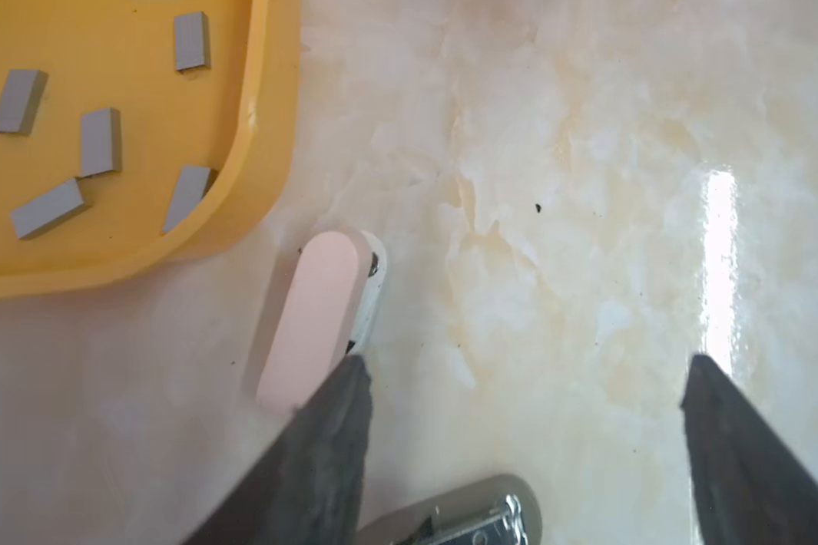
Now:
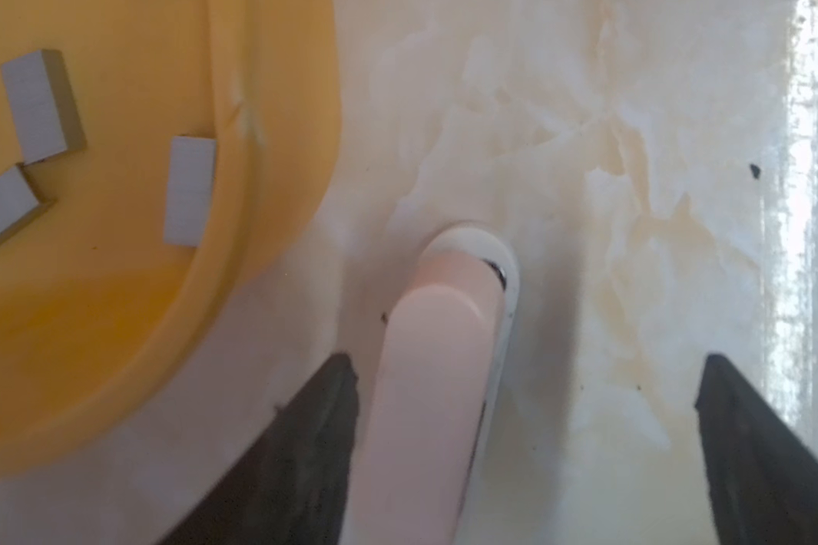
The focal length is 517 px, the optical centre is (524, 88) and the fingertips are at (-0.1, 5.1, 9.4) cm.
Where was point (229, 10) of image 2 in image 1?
[254, 73]
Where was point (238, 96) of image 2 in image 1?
[251, 109]
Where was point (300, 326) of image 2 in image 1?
[242, 296]
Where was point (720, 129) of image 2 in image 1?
[520, 182]
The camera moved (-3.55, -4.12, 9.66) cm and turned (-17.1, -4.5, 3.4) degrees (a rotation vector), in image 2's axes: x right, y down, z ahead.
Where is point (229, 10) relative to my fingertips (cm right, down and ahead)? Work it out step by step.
Same point in image 1: (254, 73)
Lens distortion: small
Corrected for the turn = (254, 73) rotated by (17.1, 4.5, -3.4) degrees = (287, -68)
Shift in y = -68 - 10 = -78 px
Pixels from centre = -68 - 88 = -156 px
Depth = (focal length * move down - pixels from centre * move ahead) / shift = (517 * (-4.12) - (-156) * 9.66) / (-78) = (-2130.04 - (-1506.96)) / (-78) = -623.08 / (-78) = 8.0 cm
Right of the camera = (x - centre x) * depth / focal length = (229 - 524) * 8.0 / 517 = -4.6 cm
Down from the camera = (y - centre y) * depth / focal length = (10 - 88) * 8.0 / 517 = -1.2 cm
Offset = (right, down, depth) - fingertips = (-4.6, -1.2, 8.0) - (-0.1, 5.1, 9.4) = (-4.5, -6.3, -1.4) cm
Between the fingers? no
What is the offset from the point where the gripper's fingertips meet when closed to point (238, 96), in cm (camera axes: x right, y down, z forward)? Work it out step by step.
Same point in image 1: (251, 109)
Lens distortion: small
Corrected for the turn = (251, 109) rotated by (17.1, 4.5, -3.4) degrees = (292, -31)
Shift in y = -31 - 96 = -127 px
Pixels from centre = -31 - 88 = -119 px
Depth = (focal length * move down - pixels from centre * move ahead) / shift = (517 * (-4.12) - (-119) * 9.66) / (-127) = (-2130.04 - (-1149.54)) / (-127) = -980.5 / (-127) = 7.7 cm
Right of the camera = (x - centre x) * depth / focal length = (238 - 524) * 7.7 / 517 = -4.3 cm
Down from the camera = (y - centre y) * depth / focal length = (96 - 88) * 7.7 / 517 = 0.1 cm
Offset = (right, down, depth) - fingertips = (-4.3, 0.1, 7.7) - (-0.1, 5.1, 9.4) = (-4.2, -5.0, -1.7) cm
Between the fingers? no
